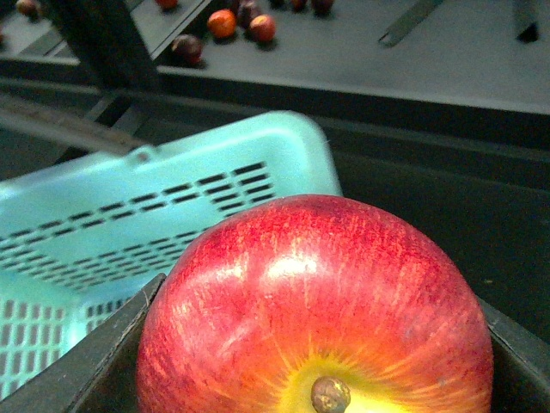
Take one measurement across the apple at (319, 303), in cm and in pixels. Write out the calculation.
Physical span ~ 6.7 cm
Opposite edges: (152, 303), (478, 303)
Apparent span = 478 - 152 = 326 px
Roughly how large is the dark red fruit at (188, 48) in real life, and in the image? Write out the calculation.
Physical span ~ 8.9 cm
Opposite edges: (175, 38), (200, 56)
Apparent span = sqrt((200 - 175)**2 + (56 - 38)**2) = 31 px
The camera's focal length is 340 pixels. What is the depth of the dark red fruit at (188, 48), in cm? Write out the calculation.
Depth = focal length * physical span / apparent span = 340 * 8.9 / 31 = 97.6 cm
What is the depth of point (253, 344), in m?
0.06
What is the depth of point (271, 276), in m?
0.06
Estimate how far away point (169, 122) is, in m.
0.89
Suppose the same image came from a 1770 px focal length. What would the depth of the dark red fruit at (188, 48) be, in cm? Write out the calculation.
Depth = focal length * physical span / apparent span = 1770 * 8.9 / 31 = 508.2 cm
